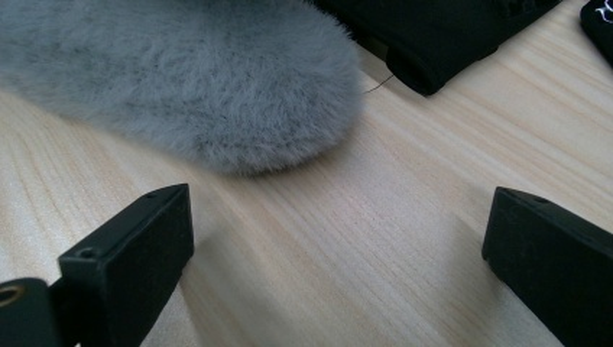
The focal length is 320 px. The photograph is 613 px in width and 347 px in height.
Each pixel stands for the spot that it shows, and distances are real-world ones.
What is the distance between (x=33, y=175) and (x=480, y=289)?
0.504 ft

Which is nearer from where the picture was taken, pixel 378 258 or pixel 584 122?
pixel 378 258

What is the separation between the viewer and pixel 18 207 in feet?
0.345

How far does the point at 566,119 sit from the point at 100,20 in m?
0.187

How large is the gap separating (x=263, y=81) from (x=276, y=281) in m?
0.065

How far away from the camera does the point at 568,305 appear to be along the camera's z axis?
61mm

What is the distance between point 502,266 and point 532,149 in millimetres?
60

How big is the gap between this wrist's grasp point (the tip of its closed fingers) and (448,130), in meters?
0.052

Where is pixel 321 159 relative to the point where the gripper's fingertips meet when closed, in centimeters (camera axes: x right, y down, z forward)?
(-0.3, -1.1, 0.2)

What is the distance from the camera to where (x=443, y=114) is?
12.3 centimetres

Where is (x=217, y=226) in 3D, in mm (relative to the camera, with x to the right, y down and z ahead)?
(-29, 17, 102)

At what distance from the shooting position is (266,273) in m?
0.096

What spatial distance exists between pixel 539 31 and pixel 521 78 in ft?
0.114

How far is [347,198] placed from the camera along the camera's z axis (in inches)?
4.20

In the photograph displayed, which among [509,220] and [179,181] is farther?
[179,181]

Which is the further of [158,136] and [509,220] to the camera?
[158,136]

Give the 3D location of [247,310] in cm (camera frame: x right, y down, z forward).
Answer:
(-1.7, 4.0, 9.1)

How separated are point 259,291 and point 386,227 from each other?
45 mm

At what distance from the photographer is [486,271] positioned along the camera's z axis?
96mm

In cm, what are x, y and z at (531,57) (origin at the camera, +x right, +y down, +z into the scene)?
(10.0, -5.1, 13.8)

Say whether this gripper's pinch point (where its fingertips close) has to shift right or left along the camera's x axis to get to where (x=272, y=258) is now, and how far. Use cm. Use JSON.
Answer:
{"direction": "left", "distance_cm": 1.9}

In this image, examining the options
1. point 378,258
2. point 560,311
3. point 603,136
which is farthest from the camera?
point 603,136

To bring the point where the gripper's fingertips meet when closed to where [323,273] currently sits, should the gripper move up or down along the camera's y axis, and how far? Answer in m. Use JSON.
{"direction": "down", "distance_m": 0.024}

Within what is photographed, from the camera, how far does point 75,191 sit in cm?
10.8

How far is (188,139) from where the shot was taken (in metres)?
0.106

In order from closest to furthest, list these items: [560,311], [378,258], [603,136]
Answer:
[560,311] < [378,258] < [603,136]

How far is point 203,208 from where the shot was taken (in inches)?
4.14
